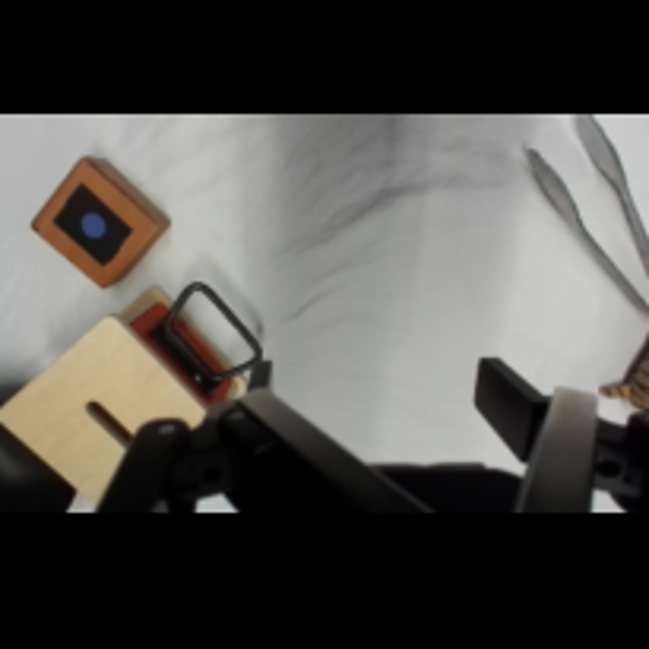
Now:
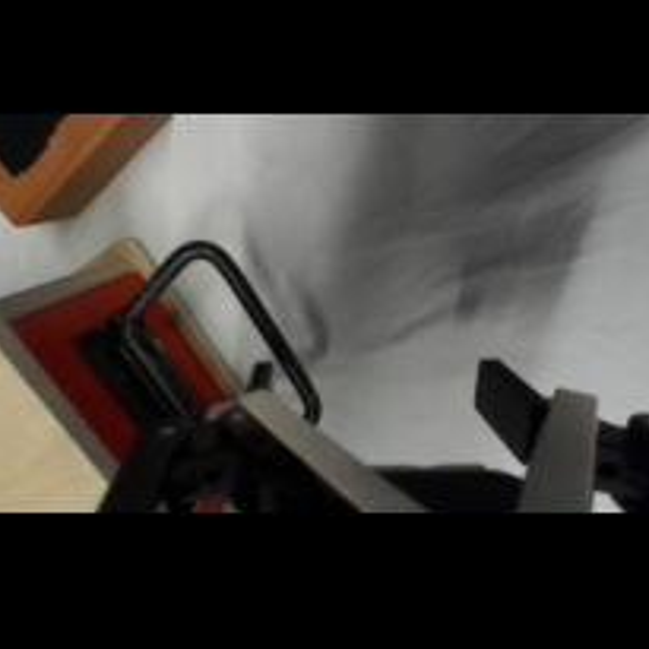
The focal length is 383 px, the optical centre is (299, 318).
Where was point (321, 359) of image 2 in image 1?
[263, 332]
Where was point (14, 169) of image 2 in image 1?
[103, 262]
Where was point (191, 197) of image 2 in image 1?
[184, 261]
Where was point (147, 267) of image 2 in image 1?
[165, 300]
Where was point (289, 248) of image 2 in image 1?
[237, 279]
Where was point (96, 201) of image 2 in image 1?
[134, 269]
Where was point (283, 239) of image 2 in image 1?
[233, 275]
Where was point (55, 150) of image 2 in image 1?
[123, 252]
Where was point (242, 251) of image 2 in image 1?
[214, 284]
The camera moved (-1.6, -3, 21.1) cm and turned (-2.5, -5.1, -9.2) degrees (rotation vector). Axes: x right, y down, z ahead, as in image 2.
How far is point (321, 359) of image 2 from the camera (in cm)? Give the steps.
Same point in image 1: (263, 332)
Lens distortion: small
Corrected for the turn = (263, 332) rotated by (2.5, 5.1, 9.2) degrees = (297, 312)
Shift in y = 312 − 359 = -47 px
Pixels from centre = 312 − 318 = -6 px
Depth = (focal length × move down − pixels from centre × move ahead) / shift = (383 × (-3) − (-6) × 21.1) / (-47) = (-1149 − (-126.6)) / (-47) = -1022.4 / (-47) = 21.8 cm
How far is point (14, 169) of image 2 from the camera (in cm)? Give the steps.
Same point in image 1: (103, 262)
Lens distortion: small
Corrected for the turn = (103, 262) rotated by (2.5, 5.1, 9.2) degrees = (155, 220)
Shift in x = 155 − 14 = 141 px
Pixels from centre = 155 − 299 = -144 px
Depth = (focal length × move right − pixels from centre × move ahead) / shift = (383 × (-1.6) − (-144) × 21.1) / 141 = (-612.8 − (-3038.4)) / 141 = 2425.6 / 141 = 17.2 cm
